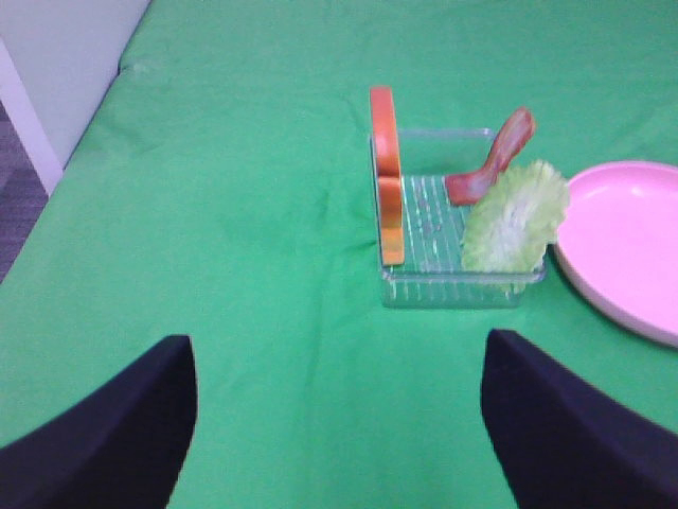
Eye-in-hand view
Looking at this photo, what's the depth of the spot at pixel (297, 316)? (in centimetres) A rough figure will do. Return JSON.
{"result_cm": 44}
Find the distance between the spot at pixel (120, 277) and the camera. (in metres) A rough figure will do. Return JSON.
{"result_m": 0.47}
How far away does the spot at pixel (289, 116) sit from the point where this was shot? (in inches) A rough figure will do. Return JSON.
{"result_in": 25}
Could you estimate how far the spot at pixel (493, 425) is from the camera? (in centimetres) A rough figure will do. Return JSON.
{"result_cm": 12}
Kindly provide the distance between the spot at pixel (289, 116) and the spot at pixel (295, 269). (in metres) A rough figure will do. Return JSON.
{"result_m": 0.24}
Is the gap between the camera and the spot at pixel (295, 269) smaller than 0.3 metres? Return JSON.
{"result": false}
